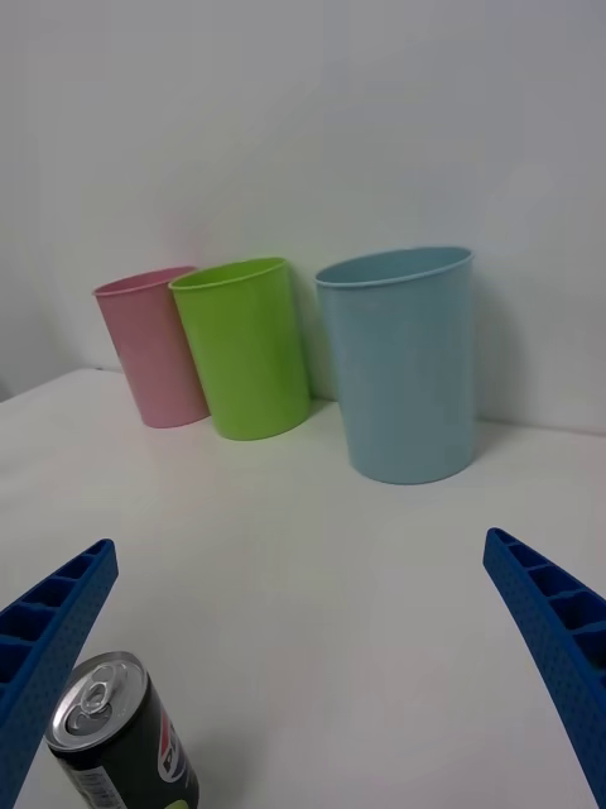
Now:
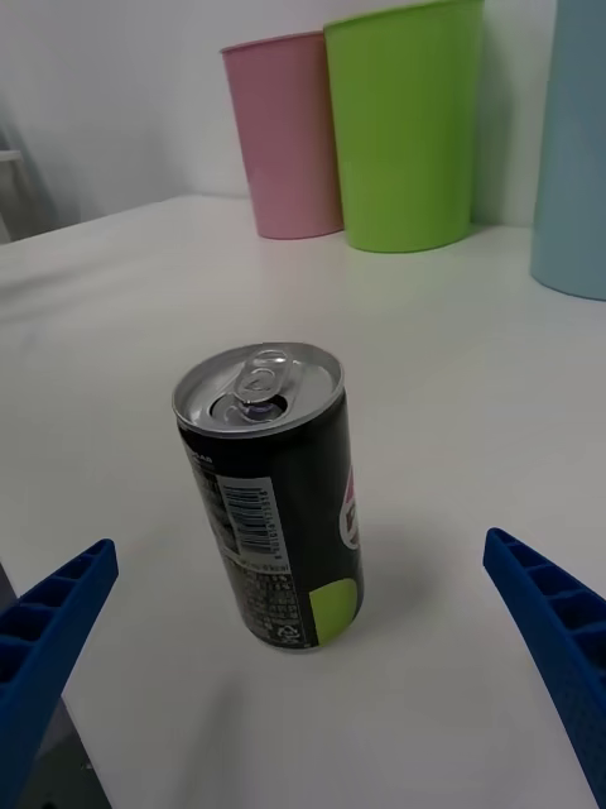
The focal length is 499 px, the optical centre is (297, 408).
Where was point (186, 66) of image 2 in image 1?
[67, 271]
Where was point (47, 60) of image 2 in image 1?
out of view
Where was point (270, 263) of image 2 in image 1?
[150, 458]
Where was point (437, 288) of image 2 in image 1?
[279, 480]
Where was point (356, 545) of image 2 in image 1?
[181, 772]
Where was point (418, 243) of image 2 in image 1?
[267, 431]
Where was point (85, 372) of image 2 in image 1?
out of view
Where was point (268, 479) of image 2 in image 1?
[102, 767]
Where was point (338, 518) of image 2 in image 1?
[157, 769]
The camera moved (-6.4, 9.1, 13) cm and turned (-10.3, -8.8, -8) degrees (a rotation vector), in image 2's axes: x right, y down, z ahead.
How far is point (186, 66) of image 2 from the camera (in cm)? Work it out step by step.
In image 1: (67, 271)
Lens distortion: too large to triangulate
Estimated depth ≈ 86.8 cm
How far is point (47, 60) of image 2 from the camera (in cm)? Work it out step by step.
In image 1: out of view, so can't triangulate
Estimated depth ≈ 122.4 cm
